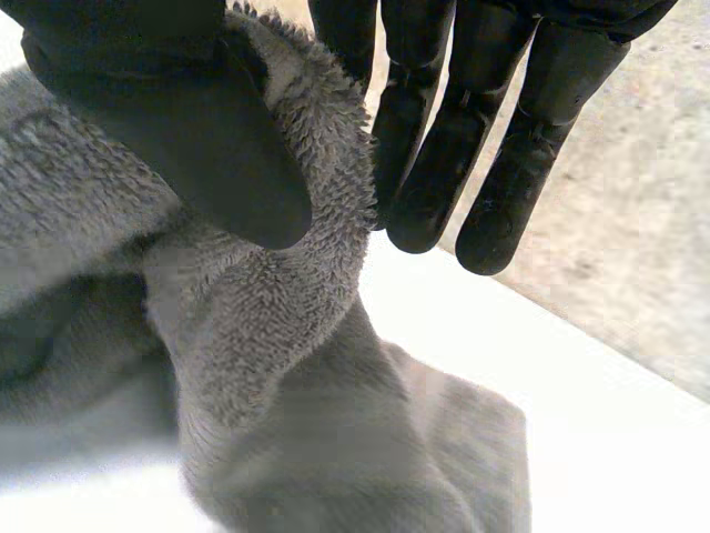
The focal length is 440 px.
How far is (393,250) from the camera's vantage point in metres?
0.552

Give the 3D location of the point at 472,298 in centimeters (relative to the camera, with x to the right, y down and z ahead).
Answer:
(14.3, 4.2, 51.8)

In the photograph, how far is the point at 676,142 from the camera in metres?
0.496

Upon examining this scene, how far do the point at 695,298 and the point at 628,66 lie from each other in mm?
284

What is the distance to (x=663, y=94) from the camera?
49.4cm

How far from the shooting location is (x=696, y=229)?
499mm

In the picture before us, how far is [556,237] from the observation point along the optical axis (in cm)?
57.6

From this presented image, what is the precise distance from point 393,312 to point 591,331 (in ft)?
1.066

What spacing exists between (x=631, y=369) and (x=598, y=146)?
27.2cm

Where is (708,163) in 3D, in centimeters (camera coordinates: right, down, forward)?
(40.0, -11.1, 48.4)

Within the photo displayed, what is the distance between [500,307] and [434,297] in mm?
105

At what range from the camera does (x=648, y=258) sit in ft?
1.729

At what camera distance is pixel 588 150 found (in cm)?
54.1

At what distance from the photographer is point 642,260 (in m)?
0.531

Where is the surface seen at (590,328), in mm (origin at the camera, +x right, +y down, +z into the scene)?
(316, 86, 572)

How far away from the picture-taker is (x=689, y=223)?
502mm

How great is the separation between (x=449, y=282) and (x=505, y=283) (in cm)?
12.9

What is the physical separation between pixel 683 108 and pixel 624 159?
0.248 feet
